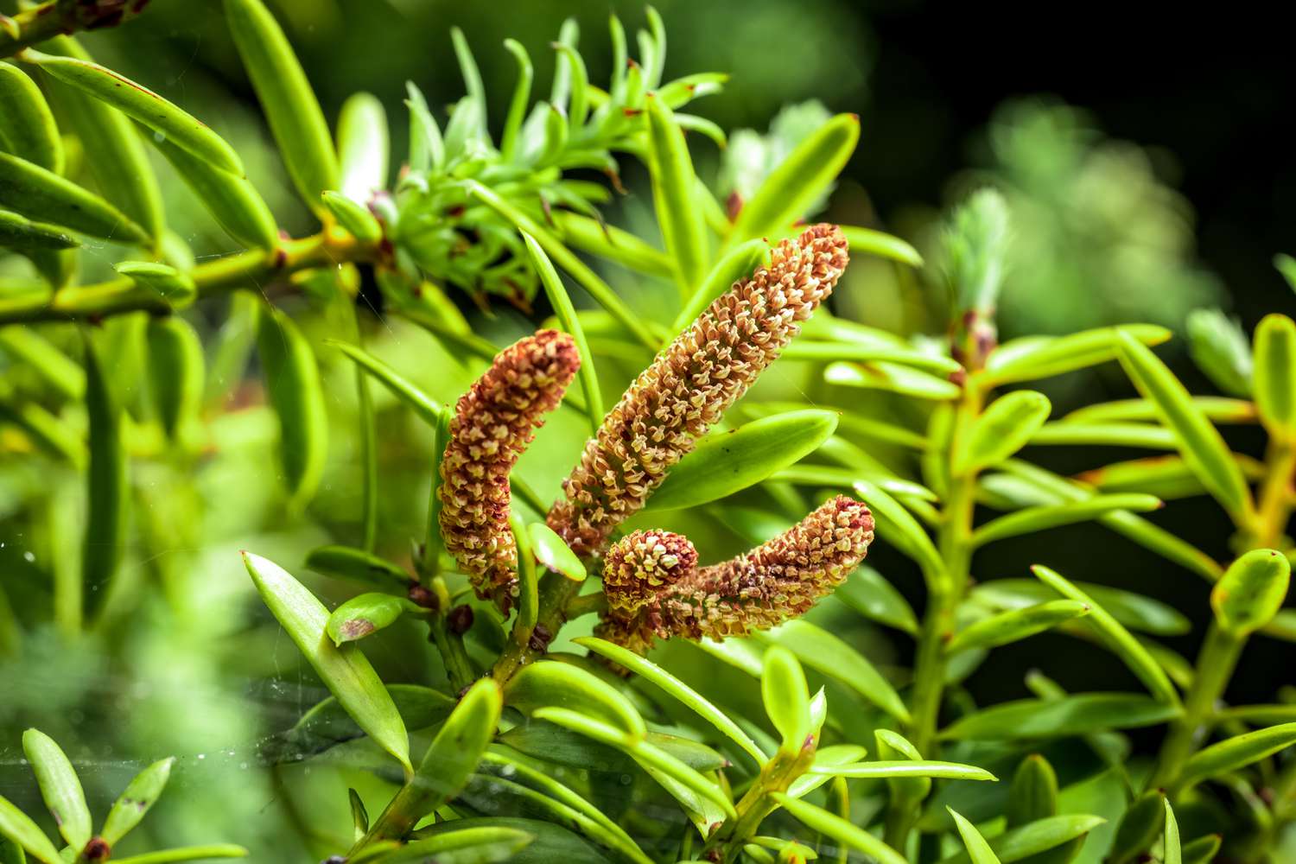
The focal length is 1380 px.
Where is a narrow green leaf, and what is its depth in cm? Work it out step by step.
Pixel: (103, 487)
Edges: (87, 337), (90, 617)
Size in the image = sqrt((90 - 87)^2 + (617 - 337)^2) = 280 px
Actual size: about 1.7 cm
Distance = focal length * actual size / size in the image = 1380 * 1.7 / 280 = 8.4 cm
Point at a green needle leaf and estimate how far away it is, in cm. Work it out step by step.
Pixel: (140, 106)
Edges: (28, 49), (241, 163)
Size in the image = sqrt((241 - 28)^2 + (163 - 49)^2) = 242 px
Actual size: about 1.1 cm
Distance = focal length * actual size / size in the image = 1380 * 1.1 / 242 = 6.3 cm
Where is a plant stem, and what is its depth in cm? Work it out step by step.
Pixel: (938, 617)
Edges: (899, 846), (977, 391)
Size in the image = sqrt((977 - 899)^2 + (846 - 391)^2) = 462 px
Actual size: about 2.8 cm
Distance = focal length * actual size / size in the image = 1380 * 2.8 / 462 = 8.4 cm
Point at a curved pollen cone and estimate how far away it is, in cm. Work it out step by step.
Pixel: (694, 388)
Edges: (562, 535), (836, 227)
Size in the image = sqrt((836 - 562)^2 + (535 - 227)^2) = 412 px
Actual size: about 1.9 cm
Distance = focal length * actual size / size in the image = 1380 * 1.9 / 412 = 6.4 cm
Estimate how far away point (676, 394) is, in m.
0.06
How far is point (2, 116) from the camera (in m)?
0.07
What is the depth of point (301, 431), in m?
0.09
